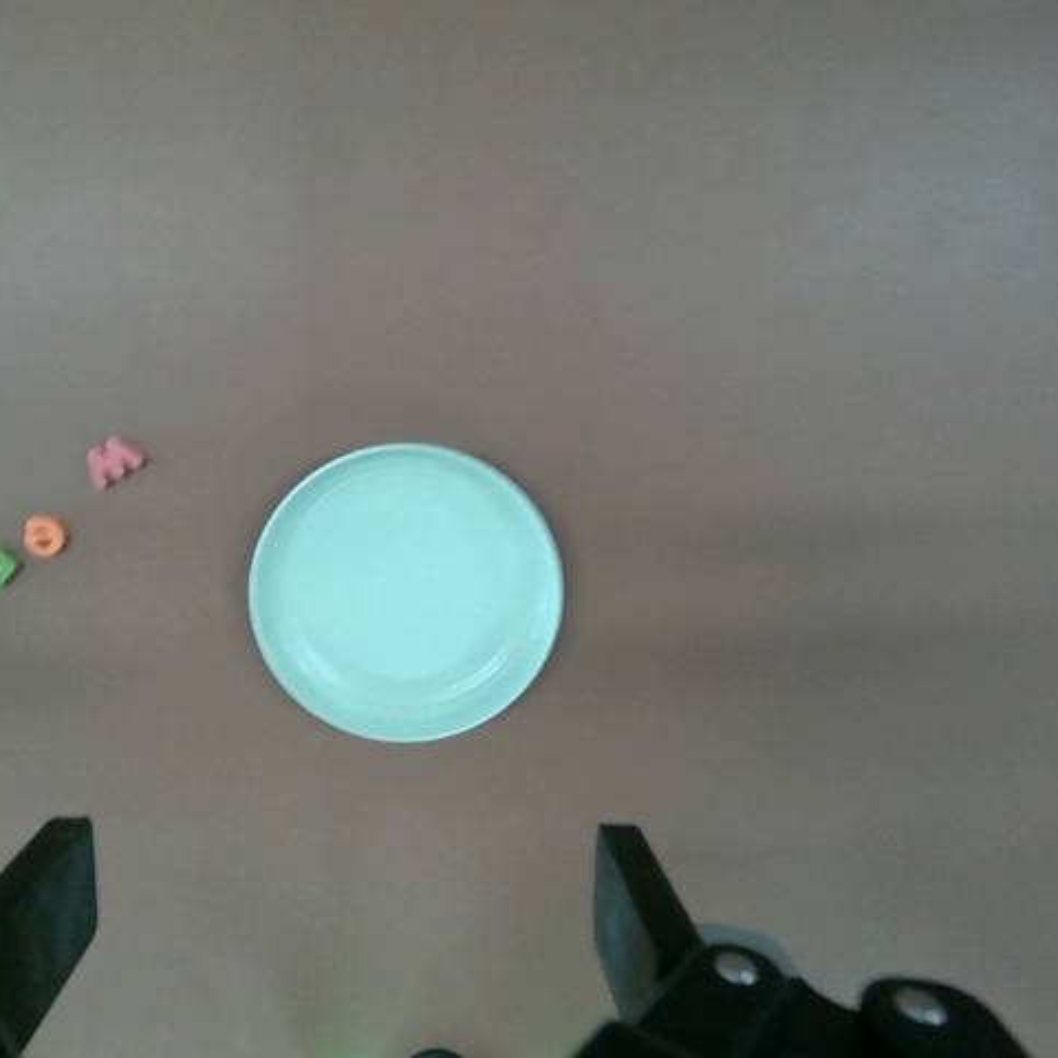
Hey, how wide's the green plate?

roughly 20.1 cm

Estimate how far from the lens the green plate is.

56.2 cm.

